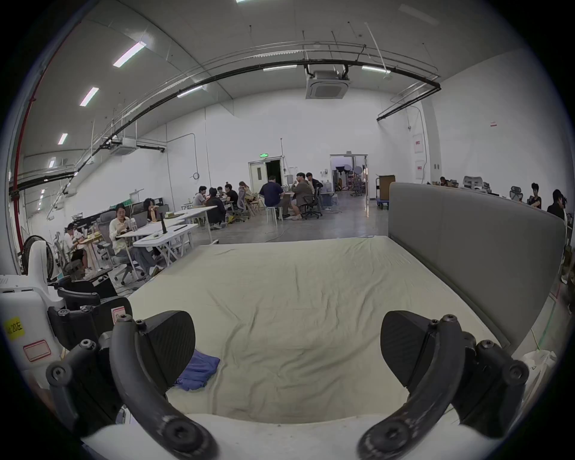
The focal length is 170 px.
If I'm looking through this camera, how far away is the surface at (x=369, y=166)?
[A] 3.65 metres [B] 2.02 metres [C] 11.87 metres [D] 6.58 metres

D

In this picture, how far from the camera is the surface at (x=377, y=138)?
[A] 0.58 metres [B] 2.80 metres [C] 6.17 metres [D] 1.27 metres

C

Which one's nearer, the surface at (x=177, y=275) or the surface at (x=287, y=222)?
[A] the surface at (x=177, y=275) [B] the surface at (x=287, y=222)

A

